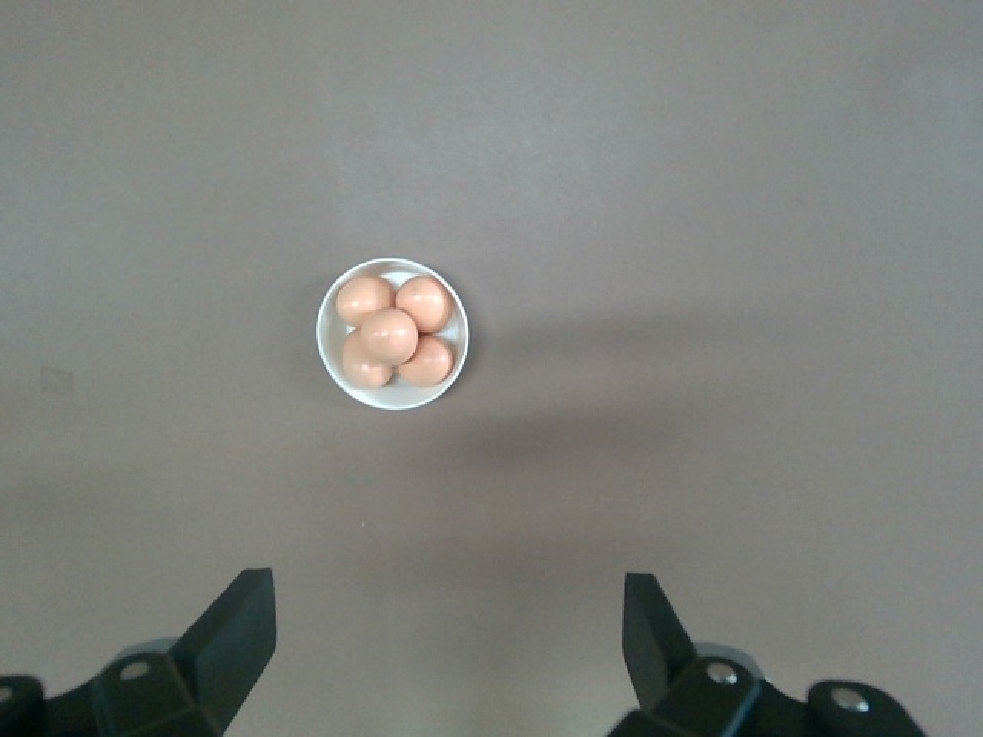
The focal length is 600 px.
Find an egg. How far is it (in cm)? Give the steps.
Location: (363, 295)
Endpoints: (338, 313), (388, 283)
Size in pixels = sqrt((388 - 338)^2 + (313 - 283)^2) = 58 px
Real size ≈ 4.5 cm
Distance = focal length * real size / size in pixels = 600 * 4.5 / 58 = 46.6 cm
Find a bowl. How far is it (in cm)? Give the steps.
Location: (397, 395)
Endpoints: (317, 333), (469, 333)
Size in pixels = 469 - 317 = 152 px
Real size ≈ 12.0 cm
Distance = focal length * real size / size in pixels = 600 * 12.0 / 152 = 47.4 cm
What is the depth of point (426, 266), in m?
0.495
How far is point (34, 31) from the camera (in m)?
0.466
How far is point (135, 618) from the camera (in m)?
0.582
